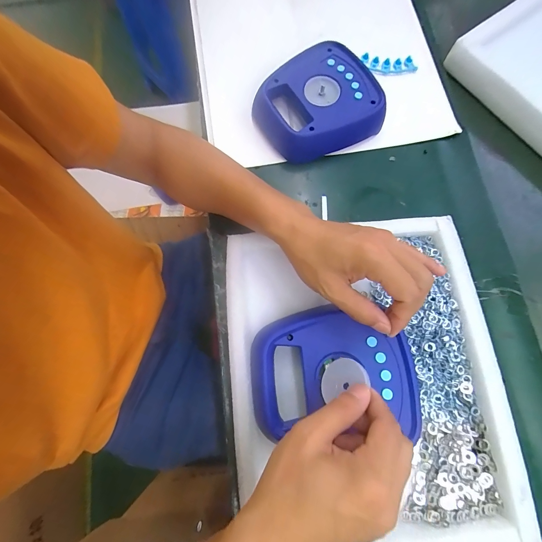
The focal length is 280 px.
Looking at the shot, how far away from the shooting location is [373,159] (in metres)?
0.425

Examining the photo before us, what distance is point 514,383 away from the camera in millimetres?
341

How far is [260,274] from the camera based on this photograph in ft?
1.190

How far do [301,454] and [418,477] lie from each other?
18.8cm

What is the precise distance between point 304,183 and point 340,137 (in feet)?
0.270

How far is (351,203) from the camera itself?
1.368 feet

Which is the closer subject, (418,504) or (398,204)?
(418,504)

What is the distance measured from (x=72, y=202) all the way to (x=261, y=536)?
0.348 meters

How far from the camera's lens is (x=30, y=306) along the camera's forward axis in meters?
0.267

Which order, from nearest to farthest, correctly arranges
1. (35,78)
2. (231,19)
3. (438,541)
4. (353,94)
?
1. (35,78)
2. (438,541)
3. (353,94)
4. (231,19)

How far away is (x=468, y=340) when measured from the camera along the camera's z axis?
322 mm

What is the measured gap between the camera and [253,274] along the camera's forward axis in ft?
1.183

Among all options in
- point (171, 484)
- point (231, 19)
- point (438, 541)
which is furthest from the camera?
point (171, 484)

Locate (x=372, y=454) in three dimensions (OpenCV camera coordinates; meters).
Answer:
(0.074, 0.135, 0.202)

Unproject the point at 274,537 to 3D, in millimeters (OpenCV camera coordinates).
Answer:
(2, 191, 197)

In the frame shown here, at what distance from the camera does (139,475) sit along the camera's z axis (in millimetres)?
1008

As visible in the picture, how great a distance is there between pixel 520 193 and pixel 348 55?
12.90 inches

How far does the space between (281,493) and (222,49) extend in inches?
37.99

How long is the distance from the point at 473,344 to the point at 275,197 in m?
0.285

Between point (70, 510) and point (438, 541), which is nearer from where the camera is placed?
point (438, 541)

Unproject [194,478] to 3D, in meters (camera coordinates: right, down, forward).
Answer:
(-0.225, 0.609, 0.809)

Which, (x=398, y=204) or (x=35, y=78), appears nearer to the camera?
(x=35, y=78)

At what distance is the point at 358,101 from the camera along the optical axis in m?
0.402
